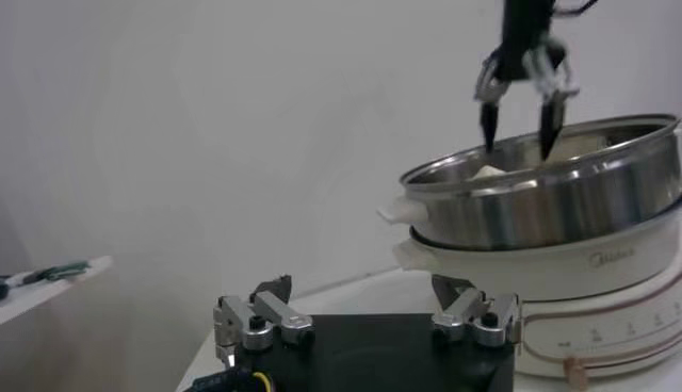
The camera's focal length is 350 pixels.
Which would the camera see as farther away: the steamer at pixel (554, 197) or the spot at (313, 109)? The spot at (313, 109).
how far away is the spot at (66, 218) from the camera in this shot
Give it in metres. 0.697 metres.
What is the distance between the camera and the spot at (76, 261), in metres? 0.712 metres.
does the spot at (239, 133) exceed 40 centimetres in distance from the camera Yes.
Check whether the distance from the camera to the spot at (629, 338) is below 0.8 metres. Yes.
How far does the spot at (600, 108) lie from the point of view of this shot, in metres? 0.733 metres.
